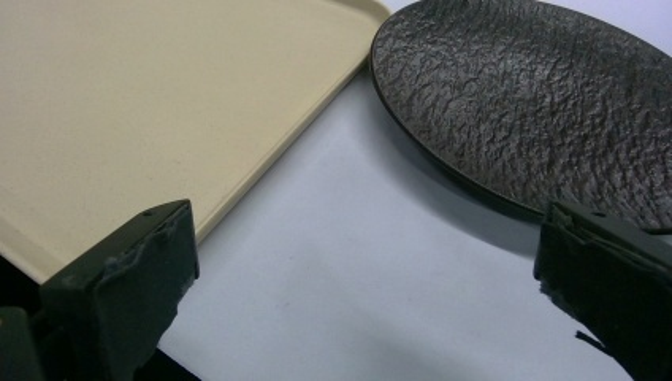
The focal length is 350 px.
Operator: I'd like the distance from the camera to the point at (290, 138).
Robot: 0.183 m
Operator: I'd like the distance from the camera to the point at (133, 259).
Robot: 0.063 m
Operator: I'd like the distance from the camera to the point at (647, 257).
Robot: 0.063 m
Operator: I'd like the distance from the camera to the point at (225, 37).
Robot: 0.236 m
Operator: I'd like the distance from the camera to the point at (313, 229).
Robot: 0.158 m
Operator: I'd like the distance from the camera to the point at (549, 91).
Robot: 0.220 m
